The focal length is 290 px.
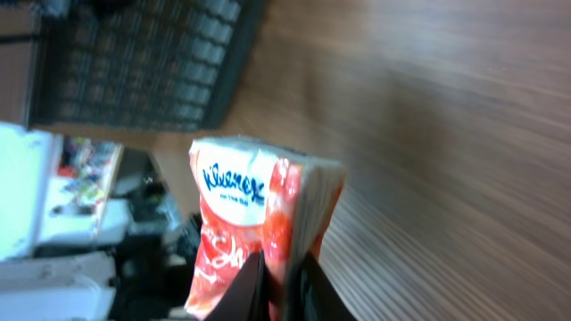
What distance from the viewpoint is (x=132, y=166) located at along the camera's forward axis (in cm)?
261.8

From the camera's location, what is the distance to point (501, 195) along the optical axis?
0.202 m

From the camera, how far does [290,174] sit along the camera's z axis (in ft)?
0.263

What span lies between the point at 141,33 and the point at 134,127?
5.64 inches

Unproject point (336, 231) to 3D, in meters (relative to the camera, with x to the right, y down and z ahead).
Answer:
(0.058, 0.076, 0.308)

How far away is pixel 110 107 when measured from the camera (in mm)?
419

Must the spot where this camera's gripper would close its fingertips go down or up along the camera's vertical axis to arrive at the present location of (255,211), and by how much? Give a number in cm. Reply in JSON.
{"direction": "up", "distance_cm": 1.8}

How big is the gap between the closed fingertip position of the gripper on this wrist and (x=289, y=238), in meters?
0.019

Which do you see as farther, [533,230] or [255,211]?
[533,230]

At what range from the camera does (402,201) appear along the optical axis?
0.843ft

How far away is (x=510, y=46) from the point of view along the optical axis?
0.689 ft

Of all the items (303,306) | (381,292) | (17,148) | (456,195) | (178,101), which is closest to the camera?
(303,306)

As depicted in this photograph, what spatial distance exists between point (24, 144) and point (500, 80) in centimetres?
304.4

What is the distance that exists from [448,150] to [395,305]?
5.50 inches

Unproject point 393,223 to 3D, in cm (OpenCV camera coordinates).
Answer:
(10.0, 5.8, 26.2)

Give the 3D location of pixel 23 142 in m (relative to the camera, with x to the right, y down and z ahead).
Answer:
(-2.062, -0.139, 2.280)

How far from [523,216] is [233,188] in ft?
0.666

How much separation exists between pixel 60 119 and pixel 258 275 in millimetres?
438

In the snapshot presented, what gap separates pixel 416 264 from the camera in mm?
241

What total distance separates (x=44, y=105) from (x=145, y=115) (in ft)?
0.415

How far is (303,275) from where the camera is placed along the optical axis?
0.248 feet

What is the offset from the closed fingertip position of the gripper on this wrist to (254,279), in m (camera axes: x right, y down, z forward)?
(-0.007, -0.005, -0.023)

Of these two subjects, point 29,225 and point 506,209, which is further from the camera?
point 29,225

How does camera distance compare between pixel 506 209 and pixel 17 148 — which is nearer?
pixel 506 209

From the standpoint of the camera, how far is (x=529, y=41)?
20.2cm

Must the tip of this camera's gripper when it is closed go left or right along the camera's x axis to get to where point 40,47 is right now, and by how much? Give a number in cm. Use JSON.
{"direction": "left", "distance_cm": 28.2}

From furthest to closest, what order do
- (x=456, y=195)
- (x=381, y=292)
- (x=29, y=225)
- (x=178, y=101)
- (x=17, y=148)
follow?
(x=29, y=225) → (x=17, y=148) → (x=178, y=101) → (x=381, y=292) → (x=456, y=195)
